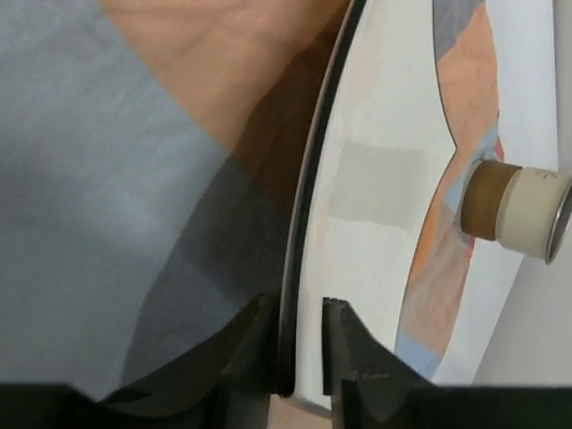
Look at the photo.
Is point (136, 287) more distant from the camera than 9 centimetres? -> Yes.
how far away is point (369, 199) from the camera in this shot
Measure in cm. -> 26.2
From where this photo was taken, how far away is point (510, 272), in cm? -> 65.4
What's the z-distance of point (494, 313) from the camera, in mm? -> 636
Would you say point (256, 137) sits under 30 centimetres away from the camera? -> Yes.
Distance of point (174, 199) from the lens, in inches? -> 6.7
